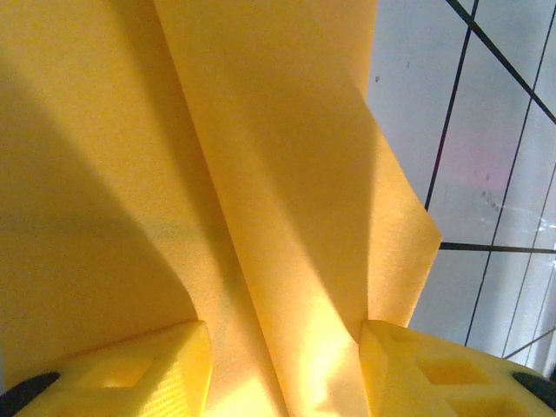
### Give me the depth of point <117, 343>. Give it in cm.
The camera is 7.6 centimeters from point <117, 343>.

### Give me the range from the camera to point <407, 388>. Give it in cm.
That's 6.2 centimeters.

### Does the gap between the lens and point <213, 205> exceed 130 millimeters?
no

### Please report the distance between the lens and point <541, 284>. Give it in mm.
Close to 336 millimeters.

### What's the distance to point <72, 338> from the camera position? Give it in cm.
Maybe 7.2 centimeters.

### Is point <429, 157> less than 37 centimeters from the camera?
yes

